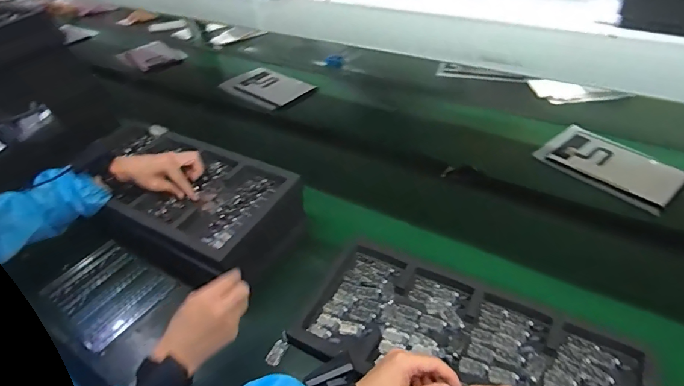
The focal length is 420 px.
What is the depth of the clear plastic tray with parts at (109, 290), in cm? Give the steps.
Endpoints: (84, 346), (169, 275)
True span ≈ 20.9 cm
Span in pixels = √((169 − 84)² + (346 − 275)²) = 111 px
Distance = focal length × true span ÷ span in pixels = 420 × 20.9 ÷ 111 = 79.1 cm
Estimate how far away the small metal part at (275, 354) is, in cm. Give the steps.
Endpoints: (282, 340), (268, 365)
True span ≈ 4.6 cm
Span in pixels = √((282 − 268)² + (365 − 340)²) = 29 px
Distance = focal length × true span ÷ span in pixels = 420 × 4.6 ÷ 29 = 66.6 cm
